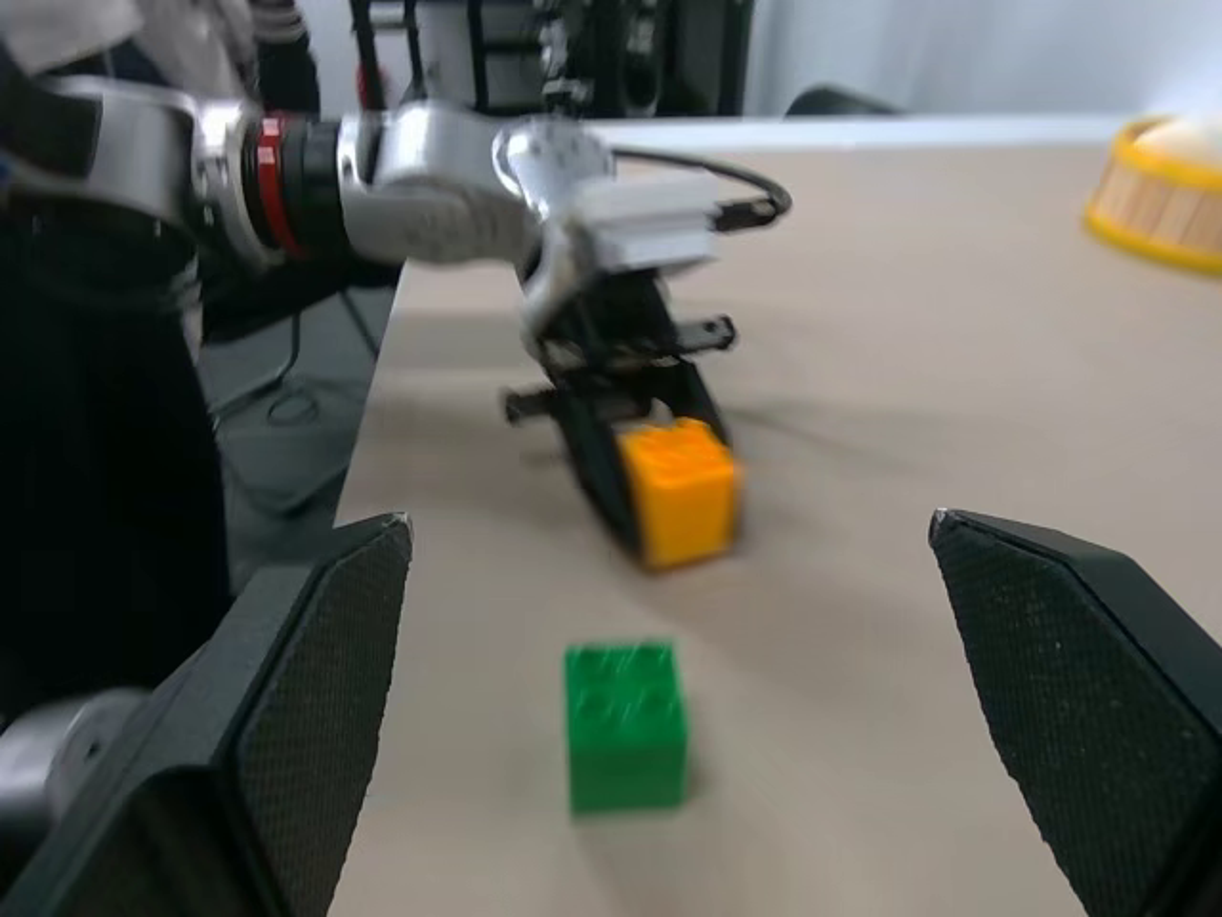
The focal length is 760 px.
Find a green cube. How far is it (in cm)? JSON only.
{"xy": [627, 723], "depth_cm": 18.1}
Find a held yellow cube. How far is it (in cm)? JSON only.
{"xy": [676, 493], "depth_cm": 25.0}
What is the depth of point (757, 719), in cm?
22.4
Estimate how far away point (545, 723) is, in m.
0.225
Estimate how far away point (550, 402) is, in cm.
30.7
